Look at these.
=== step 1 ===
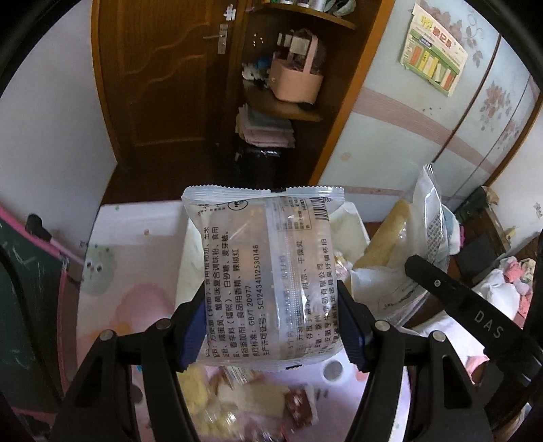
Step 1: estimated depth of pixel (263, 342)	9 centimetres
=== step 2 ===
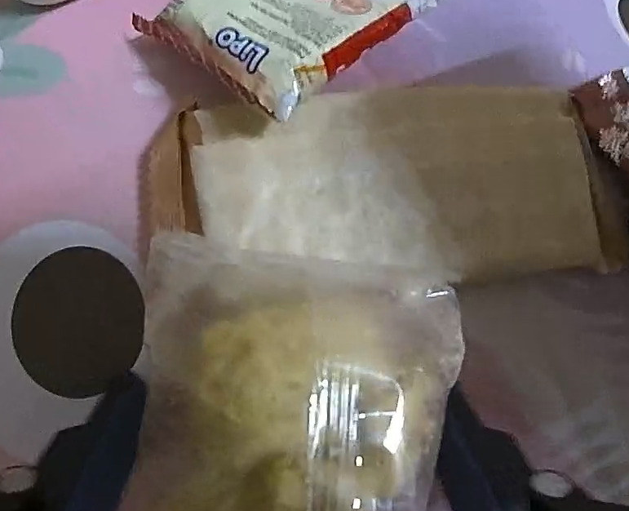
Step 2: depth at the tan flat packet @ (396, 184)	12 centimetres
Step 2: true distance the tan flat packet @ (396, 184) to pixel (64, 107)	10 centimetres
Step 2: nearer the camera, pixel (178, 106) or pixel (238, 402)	pixel (238, 402)
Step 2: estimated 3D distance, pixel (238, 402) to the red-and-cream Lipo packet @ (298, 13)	10 centimetres
